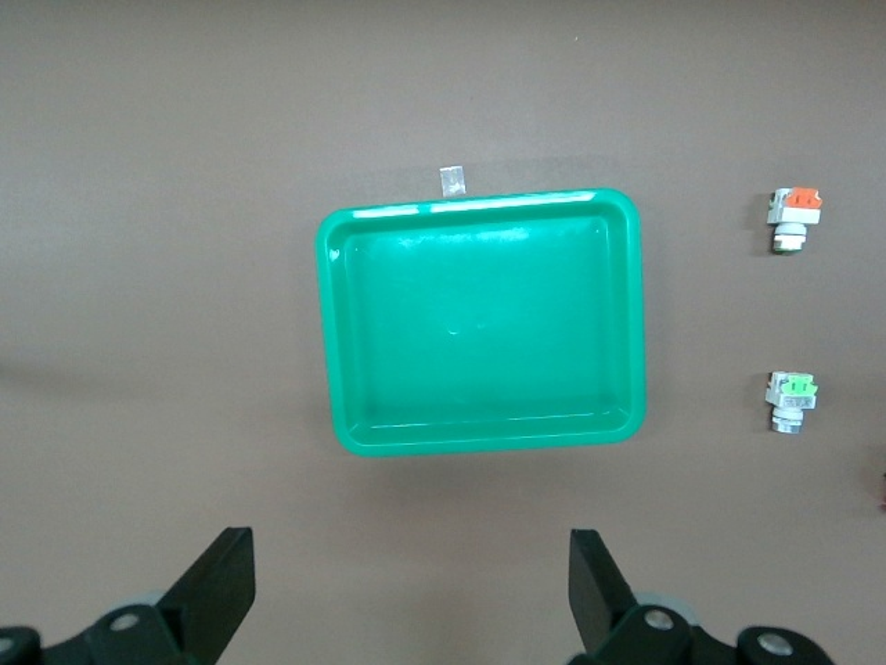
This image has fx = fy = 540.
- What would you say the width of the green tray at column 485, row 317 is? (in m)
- About 0.327 metres, judging by the image.
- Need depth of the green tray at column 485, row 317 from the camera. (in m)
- It's roughly 0.584 metres from the lens.
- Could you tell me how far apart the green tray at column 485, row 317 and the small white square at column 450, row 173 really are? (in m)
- Roughly 0.157 metres in a straight line.
